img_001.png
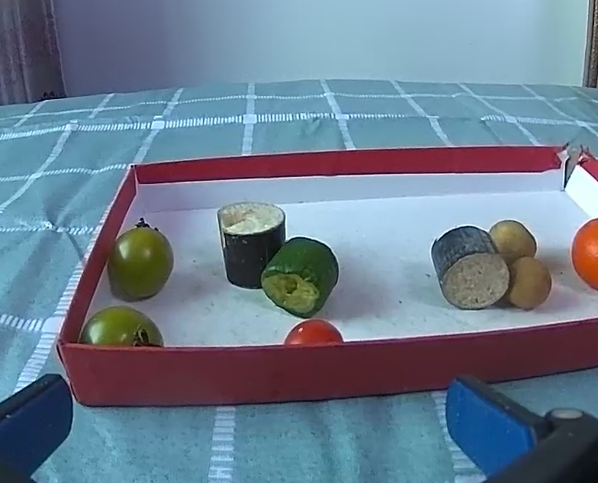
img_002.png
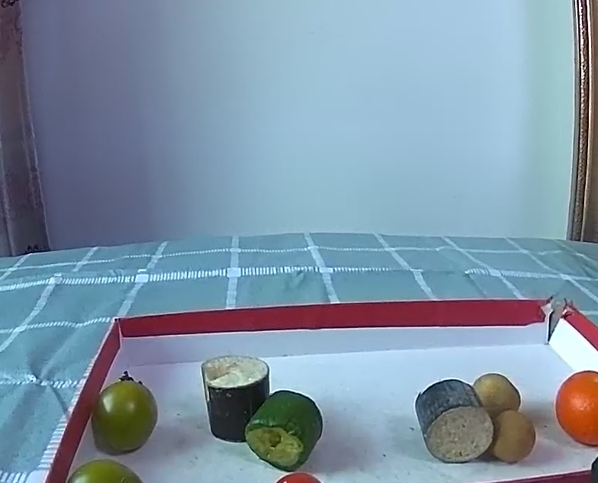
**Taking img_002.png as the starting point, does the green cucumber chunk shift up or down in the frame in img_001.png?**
up

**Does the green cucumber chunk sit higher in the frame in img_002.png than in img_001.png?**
no

